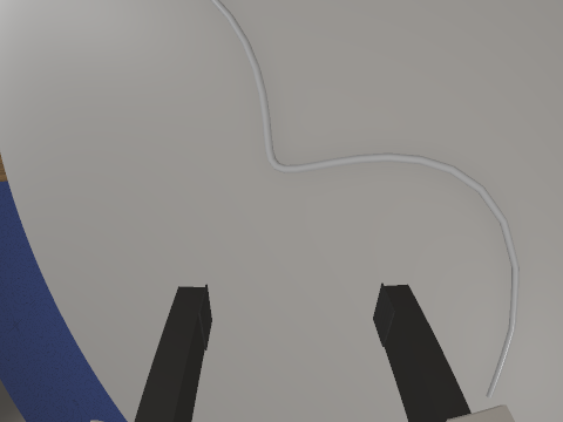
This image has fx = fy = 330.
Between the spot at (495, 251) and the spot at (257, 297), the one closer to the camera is the spot at (495, 251).
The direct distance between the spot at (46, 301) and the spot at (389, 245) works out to 2.290 meters.
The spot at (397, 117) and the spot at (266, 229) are 0.099 meters apart.
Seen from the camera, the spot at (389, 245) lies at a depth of 0.176 meters.
